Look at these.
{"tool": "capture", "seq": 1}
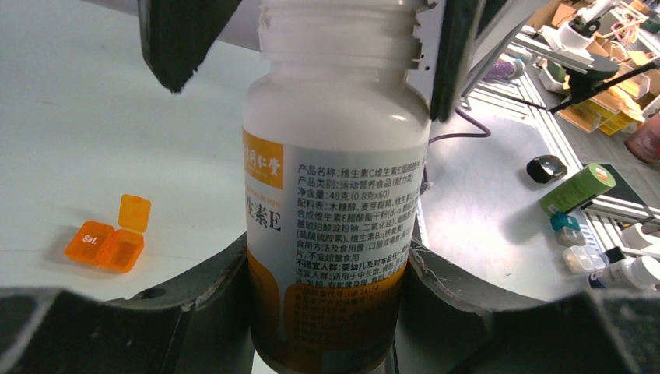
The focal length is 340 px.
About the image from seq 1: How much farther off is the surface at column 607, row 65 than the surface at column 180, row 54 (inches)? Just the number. 48.6
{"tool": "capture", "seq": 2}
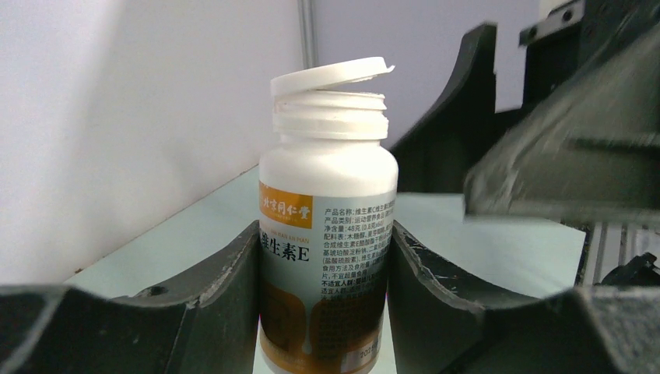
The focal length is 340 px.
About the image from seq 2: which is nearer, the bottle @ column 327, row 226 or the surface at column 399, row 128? bottle @ column 327, row 226
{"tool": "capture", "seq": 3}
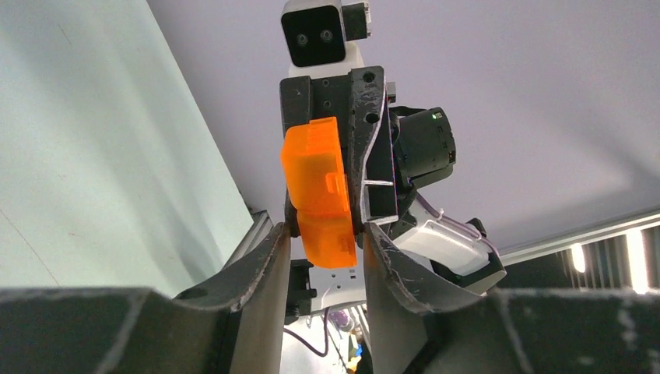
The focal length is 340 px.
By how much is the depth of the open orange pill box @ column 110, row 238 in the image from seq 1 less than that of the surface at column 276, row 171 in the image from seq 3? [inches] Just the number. 18.2
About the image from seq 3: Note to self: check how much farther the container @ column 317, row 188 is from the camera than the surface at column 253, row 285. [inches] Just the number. 2.0
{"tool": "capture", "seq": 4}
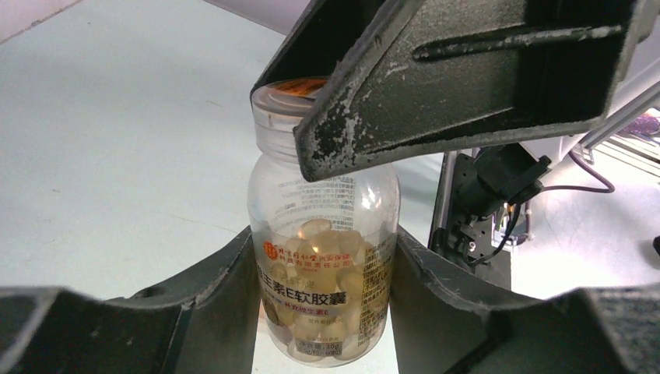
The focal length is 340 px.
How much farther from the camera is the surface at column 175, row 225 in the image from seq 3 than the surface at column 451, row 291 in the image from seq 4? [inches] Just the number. 16.6
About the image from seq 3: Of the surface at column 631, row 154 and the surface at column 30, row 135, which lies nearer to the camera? surface at column 30, row 135
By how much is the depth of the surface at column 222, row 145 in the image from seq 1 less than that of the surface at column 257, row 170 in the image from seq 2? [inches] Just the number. 15.0
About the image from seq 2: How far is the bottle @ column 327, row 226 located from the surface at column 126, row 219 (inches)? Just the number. 27.0
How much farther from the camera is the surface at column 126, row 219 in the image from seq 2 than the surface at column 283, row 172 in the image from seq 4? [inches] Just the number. 21.9
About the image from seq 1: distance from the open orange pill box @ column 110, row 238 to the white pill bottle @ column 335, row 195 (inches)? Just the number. 13.5
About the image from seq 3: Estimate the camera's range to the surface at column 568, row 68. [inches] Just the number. 26.4
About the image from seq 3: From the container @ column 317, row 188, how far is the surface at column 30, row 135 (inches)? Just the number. 14.2
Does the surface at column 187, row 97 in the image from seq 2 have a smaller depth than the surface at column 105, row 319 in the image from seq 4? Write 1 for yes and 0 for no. 0
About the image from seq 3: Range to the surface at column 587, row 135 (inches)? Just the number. 28.0
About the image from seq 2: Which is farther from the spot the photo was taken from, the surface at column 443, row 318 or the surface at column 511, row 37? surface at column 511, row 37
